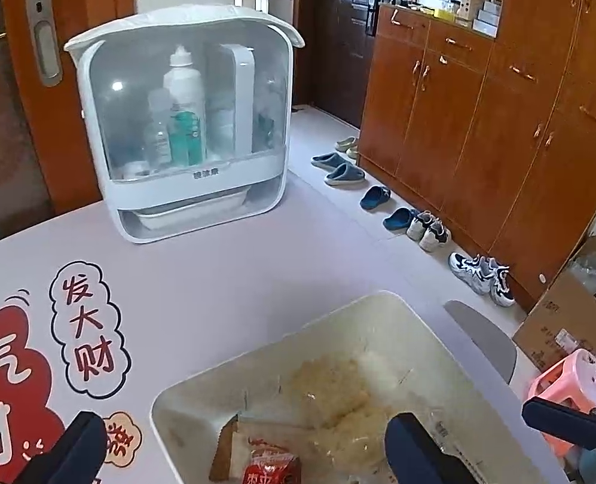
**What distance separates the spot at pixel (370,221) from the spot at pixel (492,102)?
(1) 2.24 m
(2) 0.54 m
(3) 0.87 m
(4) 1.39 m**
(3) 0.87 m

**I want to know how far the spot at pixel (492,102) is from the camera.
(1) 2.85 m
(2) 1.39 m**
(2) 1.39 m

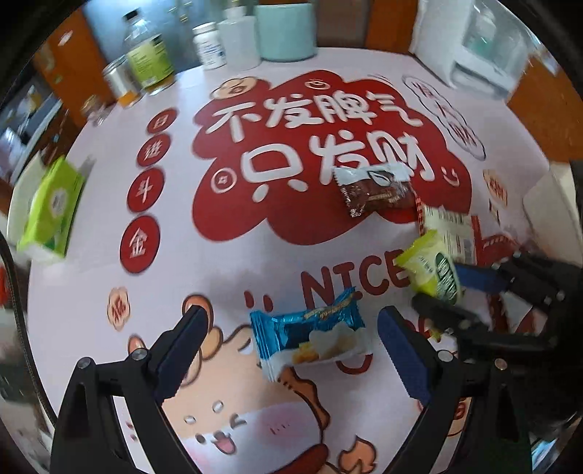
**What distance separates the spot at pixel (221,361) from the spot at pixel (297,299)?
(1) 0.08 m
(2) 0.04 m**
(1) 0.08 m

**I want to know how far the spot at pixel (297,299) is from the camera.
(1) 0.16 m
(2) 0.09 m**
(1) 0.16 m

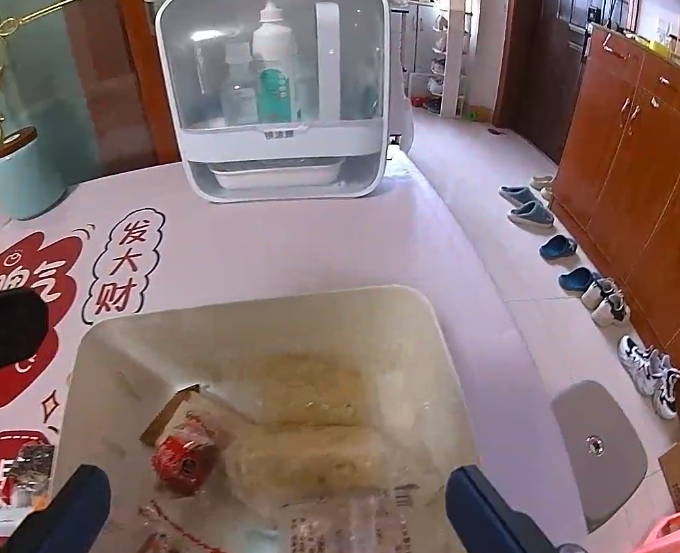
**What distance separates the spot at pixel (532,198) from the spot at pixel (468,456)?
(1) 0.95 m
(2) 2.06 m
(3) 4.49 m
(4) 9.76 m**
(2) 2.06 m

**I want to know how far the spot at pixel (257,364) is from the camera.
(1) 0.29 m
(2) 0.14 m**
(1) 0.29 m

